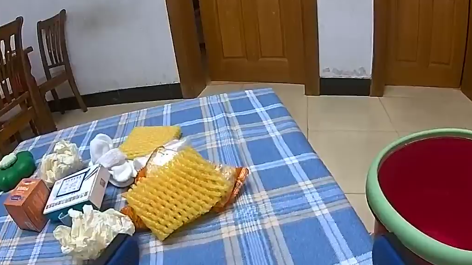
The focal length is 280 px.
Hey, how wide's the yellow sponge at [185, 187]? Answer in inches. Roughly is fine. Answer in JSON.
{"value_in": 2}
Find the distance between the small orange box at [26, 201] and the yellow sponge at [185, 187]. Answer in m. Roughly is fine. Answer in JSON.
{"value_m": 0.19}
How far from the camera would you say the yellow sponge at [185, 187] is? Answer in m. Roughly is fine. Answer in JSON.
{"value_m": 0.25}
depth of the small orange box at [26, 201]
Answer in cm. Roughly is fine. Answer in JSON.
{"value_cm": 24}
